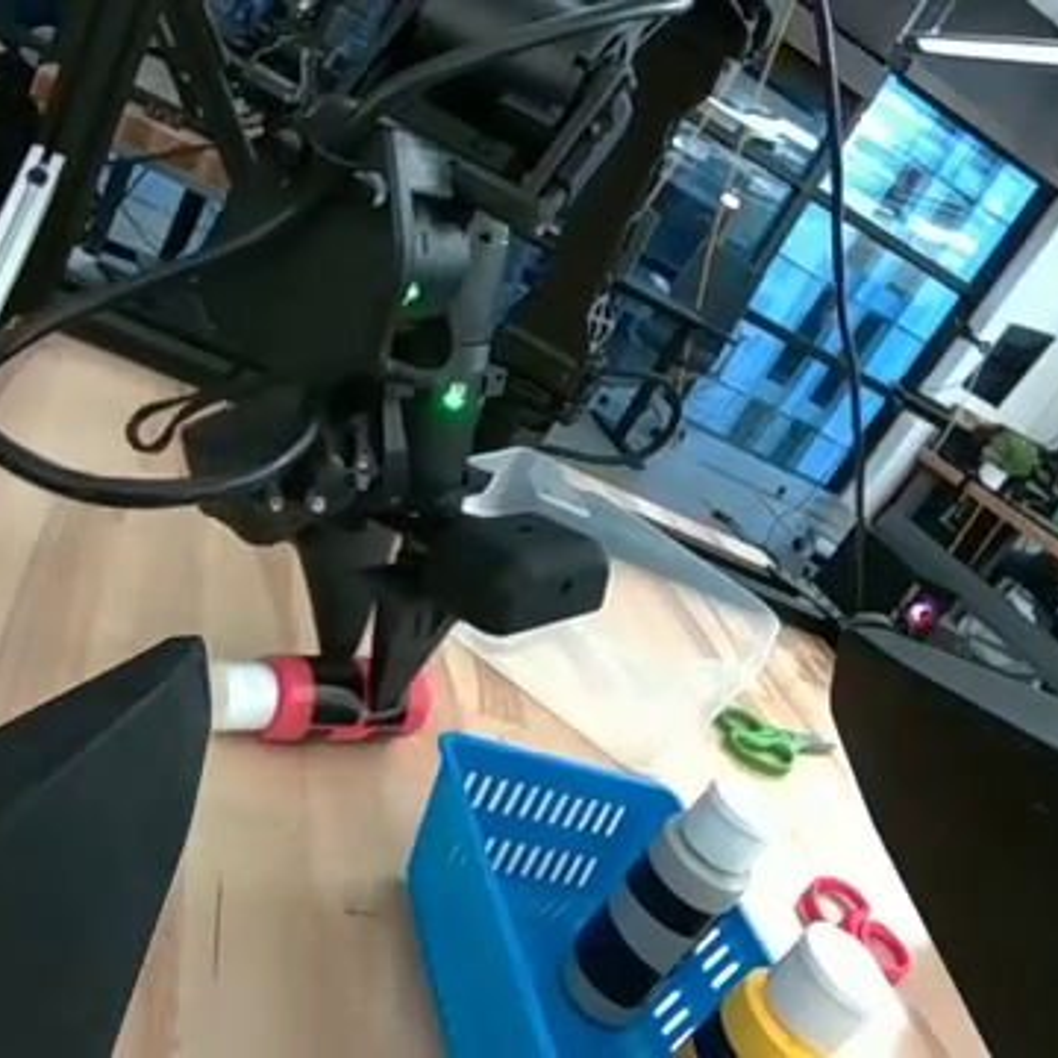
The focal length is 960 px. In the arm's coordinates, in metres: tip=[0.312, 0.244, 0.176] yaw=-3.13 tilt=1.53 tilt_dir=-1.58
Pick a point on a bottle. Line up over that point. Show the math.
Bottle: at (686, 880)
Spot straight below the gripper: below the picture
Error right in the picture ~ 0.128 m
Error up in the picture ~ 0.148 m
Picture right, in the arm's axes = (cos(yaw), sin(yaw)) = (cos(-3.13), sin(-3.13)) = (-1.000, -0.012)
Picture up, in the arm's axes = (-sin(yaw), cos(yaw)) = (0.012, -1.000)
Move = error right * picture right + error up * picture up = 0.128 * (-1.000, -0.012) + 0.148 * (0.012, -1.000) = (-0.126, -0.150) m
New position = tip + move = (0.312, 0.244) + (-0.126, -0.150) = (0.186, 0.094) m
Length of the move = sqrt((-0.126)**2 + (-0.150)**2) = 0.196 m
Lined up before moving (within 0.02 m)? 0.196 >= 0.02, so no
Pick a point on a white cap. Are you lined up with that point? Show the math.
White cap: at (718, 827)
Spot straight below the gripper: below the picture
Error right in the picture ~ 0.129 m
Error up in the picture ~ 0.150 m
Picture right, in the arm's axes = (cos(yaw), sin(yaw)) = (cos(-3.13), sin(-3.13)) = (-1.000, -0.012)
Picture up, in the arm's axes = (-sin(yaw), cos(yaw)) = (0.012, -1.000)
Move = error right * picture right + error up * picture up = 0.129 * (-1.000, -0.012) + 0.150 * (0.012, -1.000) = (-0.127, -0.152) m
New position = tip + move = (0.312, 0.244) + (-0.127, -0.152) = (0.185, 0.092) m
Length of the move = sqrt((-0.127)**2 + (-0.152)**2) = 0.198 m
Lined up (within 0.02 m)? 0.198 >= 0.02, so no
